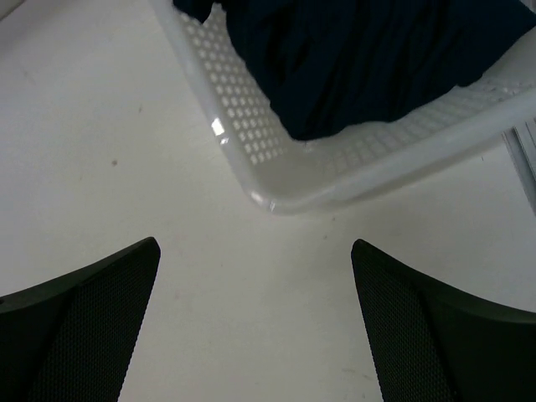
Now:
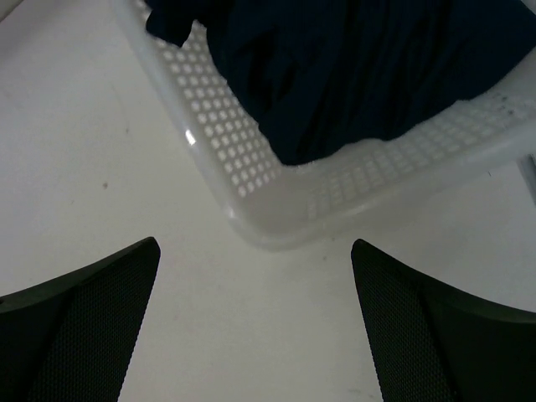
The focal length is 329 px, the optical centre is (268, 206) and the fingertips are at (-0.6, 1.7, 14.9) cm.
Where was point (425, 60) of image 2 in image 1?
[426, 47]
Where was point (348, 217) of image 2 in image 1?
[353, 183]
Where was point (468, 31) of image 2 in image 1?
[465, 20]
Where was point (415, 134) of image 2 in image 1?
[415, 114]
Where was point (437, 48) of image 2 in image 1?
[437, 36]
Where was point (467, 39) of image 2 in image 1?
[464, 28]
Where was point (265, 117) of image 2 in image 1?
[278, 90]
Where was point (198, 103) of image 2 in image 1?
[216, 76]
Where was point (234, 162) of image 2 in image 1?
[247, 133]
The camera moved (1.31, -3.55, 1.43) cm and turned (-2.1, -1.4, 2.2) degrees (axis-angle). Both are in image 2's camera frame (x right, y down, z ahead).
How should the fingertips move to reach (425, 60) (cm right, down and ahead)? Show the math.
In image 1: (426, 47)
Lens distortion: small
Without the rotation = (426, 47) rotated by (2.1, 1.4, -2.2) degrees = (432, 23)
Disparity in y = 23 - 60 = -37 px
Pixels from centre = 23 - 206 = -183 px
Depth = (focal length * move down - pixels from centre * move ahead) / disparity = (329 * (-3.55) - (-183) * 1.43) / (-37) = (-1167.95 - (-261.69)) / (-37) = -906.26 / (-37) = 24.5 cm
Right of the camera ~ 11.9 cm
Down from the camera ~ -11.0 cm
From the fingertips = (right, down, depth) - fingertips = (11.9, -11.0, 24.5) - (-0.6, 1.7, 14.9) = (12.5, -12.7, 9.6) cm
If I closed now, would that point be between the fingertips? no
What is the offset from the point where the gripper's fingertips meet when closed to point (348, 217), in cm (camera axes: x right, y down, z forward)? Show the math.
In image 1: (353, 183)
Lens distortion: small
Without the rotation = (353, 183) rotated by (2.1, 1.4, -2.2) degrees = (361, 167)
Disparity in y = 167 - 217 = -50 px
Pixels from centre = 167 - 206 = -39 px
Depth = (focal length * move down - pixels from centre * move ahead) / disparity = (329 * (-3.55) - (-39) * 1.43) / (-50) = (-1167.95 - (-55.77)) / (-50) = -1112.18 / (-50) = 22.2 cm
Right of the camera = (x - centre x) * depth / focal length = (348 - 268) * 22.2 / 329 = 5.4 cm
Down from the camera = (y - centre y) * depth / focal length = (217 - 206) * 22.2 / 329 = 0.7 cm
From the fingertips = (right, down, depth) - fingertips = (5.4, 0.7, 22.2) - (-0.6, 1.7, 14.9) = (6.0, -1.0, 7.3) cm
If I closed now, would that point be between the fingertips? no
